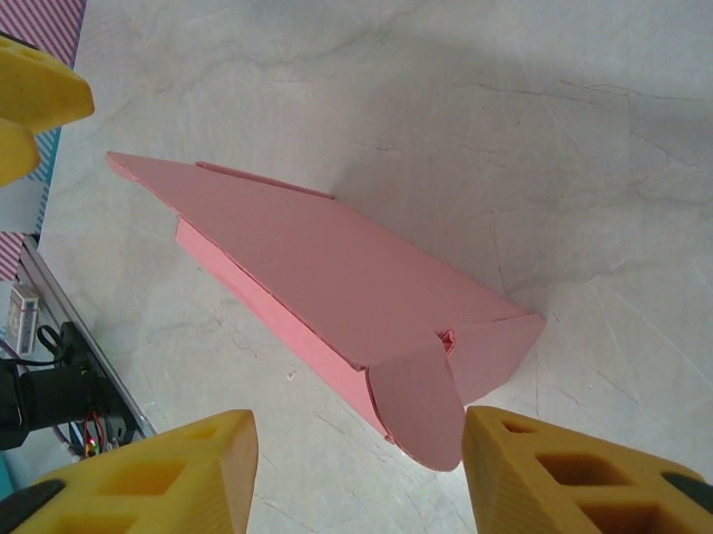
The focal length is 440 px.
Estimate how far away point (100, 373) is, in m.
0.492
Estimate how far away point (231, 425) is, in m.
0.082
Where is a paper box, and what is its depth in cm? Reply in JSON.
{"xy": [404, 336], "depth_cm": 12.0}
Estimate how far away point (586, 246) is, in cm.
19.7
